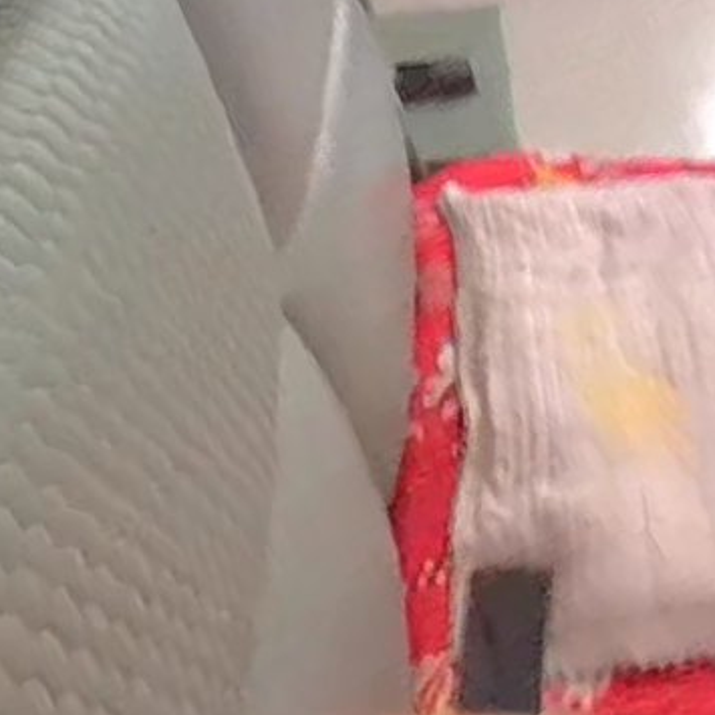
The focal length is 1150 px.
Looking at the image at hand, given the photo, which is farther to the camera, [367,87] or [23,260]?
[367,87]

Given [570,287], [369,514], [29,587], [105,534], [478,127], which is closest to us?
[29,587]

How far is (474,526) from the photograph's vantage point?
3.716ft

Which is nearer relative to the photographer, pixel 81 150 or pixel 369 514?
pixel 81 150

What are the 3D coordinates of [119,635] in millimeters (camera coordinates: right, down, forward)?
(-97, 112, 512)

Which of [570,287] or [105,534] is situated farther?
[570,287]

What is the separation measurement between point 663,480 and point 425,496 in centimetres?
23.4

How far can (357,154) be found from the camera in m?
1.30

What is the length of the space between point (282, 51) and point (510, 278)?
0.45 m

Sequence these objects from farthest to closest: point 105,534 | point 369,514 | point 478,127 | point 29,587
point 478,127 > point 369,514 > point 105,534 > point 29,587

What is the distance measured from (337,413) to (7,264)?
1.789 ft

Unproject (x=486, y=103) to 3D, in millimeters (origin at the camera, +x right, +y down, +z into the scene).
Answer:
(203, -400, 1770)

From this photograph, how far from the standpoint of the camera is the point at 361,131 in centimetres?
133.7

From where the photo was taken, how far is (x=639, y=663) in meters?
1.05

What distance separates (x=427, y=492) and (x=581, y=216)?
0.47m

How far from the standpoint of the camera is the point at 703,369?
123.5 centimetres

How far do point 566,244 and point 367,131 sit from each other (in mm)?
282

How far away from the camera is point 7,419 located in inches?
17.70

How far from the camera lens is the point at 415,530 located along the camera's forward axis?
1158 millimetres

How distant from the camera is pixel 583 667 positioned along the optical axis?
1.05 meters

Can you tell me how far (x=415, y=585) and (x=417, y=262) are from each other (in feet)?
1.52

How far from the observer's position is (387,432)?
4.078 feet

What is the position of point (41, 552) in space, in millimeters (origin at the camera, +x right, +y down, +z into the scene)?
(-116, 70, 457)
